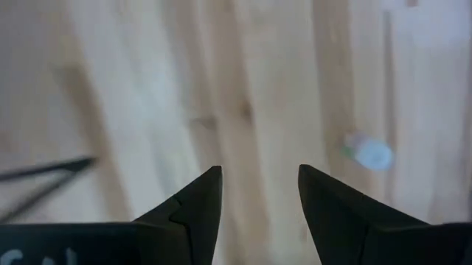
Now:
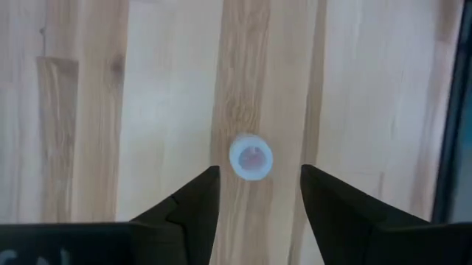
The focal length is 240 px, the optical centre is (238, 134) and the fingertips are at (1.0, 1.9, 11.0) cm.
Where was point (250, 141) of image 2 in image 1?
[373, 146]
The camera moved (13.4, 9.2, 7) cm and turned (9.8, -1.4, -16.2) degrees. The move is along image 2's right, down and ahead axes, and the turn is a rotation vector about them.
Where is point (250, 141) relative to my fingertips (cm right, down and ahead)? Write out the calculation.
In image 1: (373, 146)
Lens distortion: small
With the camera's turn undone = (373, 146) rotated by (-9.8, 1.4, 16.2) degrees = (371, 228)
Disparity in x = 371 - 250 = 121 px
Pixels from centre = 371 - 238 = 133 px
Depth = (focal length · move right - pixels from centre · move ahead) / disparity = (240 · 13.4 - 133 · 7) / 121 = (3216 - 931) / 121 = 2285 / 121 = 18.9 cm
Right of the camera = (x - centre x) · depth / focal length = (250 - 238) · 18.9 / 240 = 0.9 cm
Down from the camera = (y - centre y) · depth / focal length = (141 - 134) · 18.9 / 240 = 0.6 cm
Offset = (right, down, depth) - fingertips = (0.9, 0.6, 18.9) - (1.0, 1.9, 11.0) = (-0.1, -1.3, 7.9) cm
Between the fingers? no
